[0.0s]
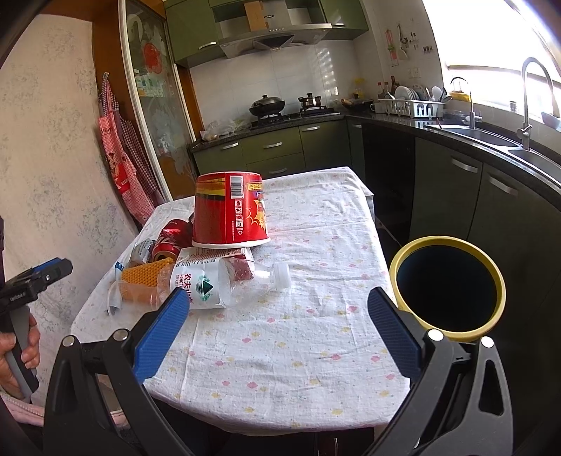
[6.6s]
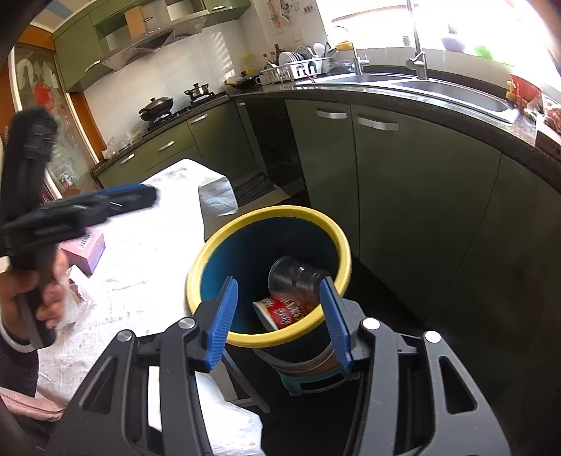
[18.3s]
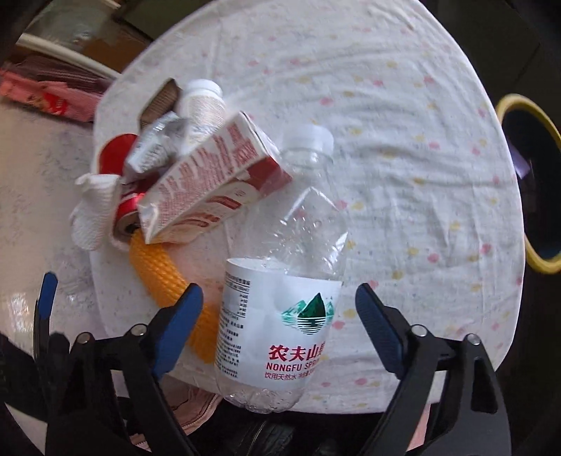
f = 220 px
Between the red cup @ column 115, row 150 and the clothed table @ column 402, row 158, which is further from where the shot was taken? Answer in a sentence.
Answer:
Of the clothed table @ column 402, row 158 and the red cup @ column 115, row 150, the one with the larger depth is the red cup.
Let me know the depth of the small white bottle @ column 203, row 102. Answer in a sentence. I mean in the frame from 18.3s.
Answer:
The estimated depth of the small white bottle @ column 203, row 102 from the camera is 5.5 inches.
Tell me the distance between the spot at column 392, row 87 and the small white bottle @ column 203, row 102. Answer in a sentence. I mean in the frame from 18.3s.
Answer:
The actual distance between the spot at column 392, row 87 and the small white bottle @ column 203, row 102 is close to 6.0 inches.
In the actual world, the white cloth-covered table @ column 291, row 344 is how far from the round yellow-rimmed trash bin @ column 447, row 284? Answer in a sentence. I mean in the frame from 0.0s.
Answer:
Measured point to point, the white cloth-covered table @ column 291, row 344 and the round yellow-rimmed trash bin @ column 447, row 284 are 14.3 inches apart.
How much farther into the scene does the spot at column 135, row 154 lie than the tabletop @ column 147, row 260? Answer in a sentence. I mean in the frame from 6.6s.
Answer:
The difference in camera distance, the spot at column 135, row 154 minus the tabletop @ column 147, row 260, is 40.8 inches.
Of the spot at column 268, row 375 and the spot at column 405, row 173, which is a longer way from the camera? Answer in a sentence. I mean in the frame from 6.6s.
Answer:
Of the pair the spot at column 268, row 375 and the spot at column 405, row 173, the one farther out is the spot at column 268, row 375.
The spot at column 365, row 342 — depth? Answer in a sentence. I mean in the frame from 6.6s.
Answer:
The distance from the camera to the spot at column 365, row 342 is 2.8 inches.
